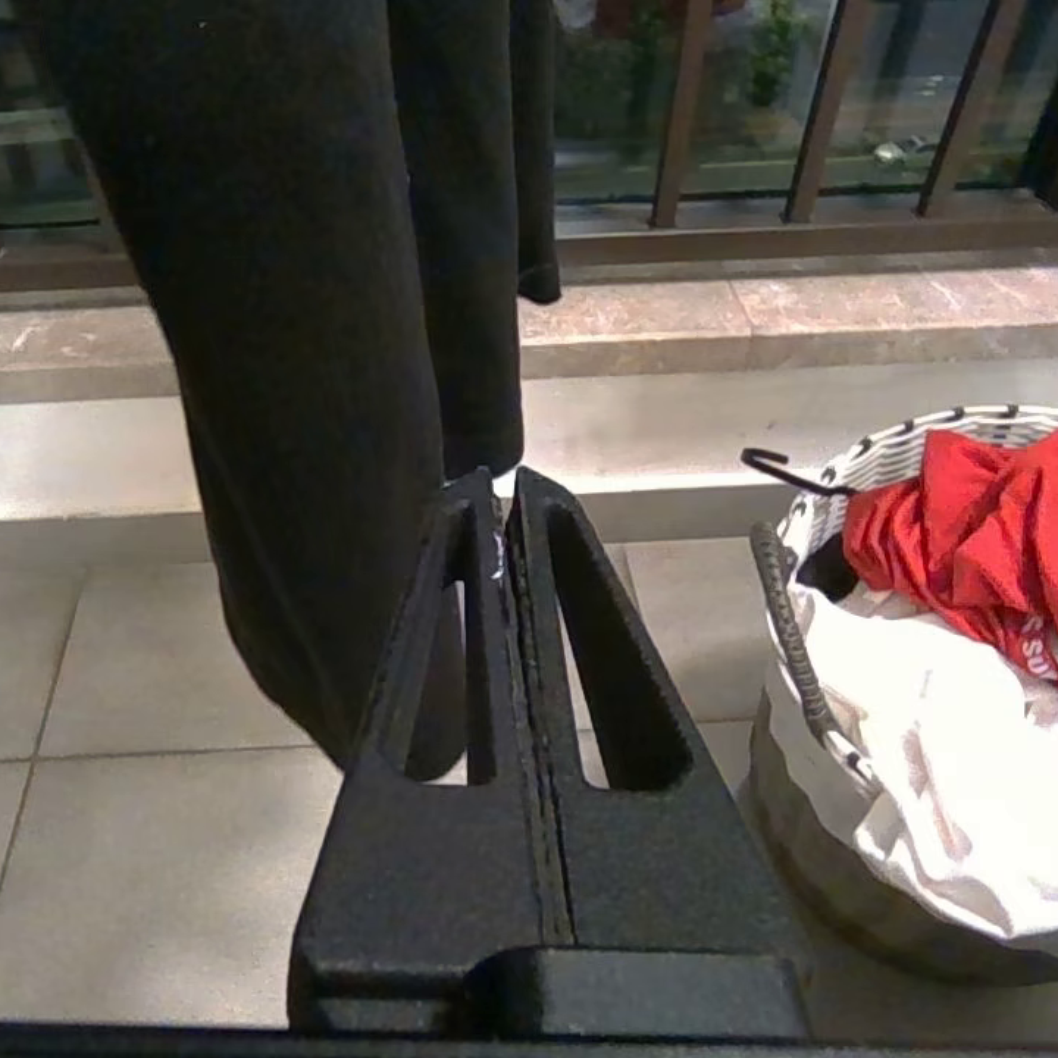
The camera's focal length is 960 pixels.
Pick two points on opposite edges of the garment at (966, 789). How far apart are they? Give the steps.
Real size ≈ 19.1 cm
Opposite edges: (922, 613), (1004, 938)
Apparent size = √((1004 − 922)² + (938 − 613)²) = 335 px
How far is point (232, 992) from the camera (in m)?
0.79
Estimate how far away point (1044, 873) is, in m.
0.48
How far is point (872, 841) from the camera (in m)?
0.53
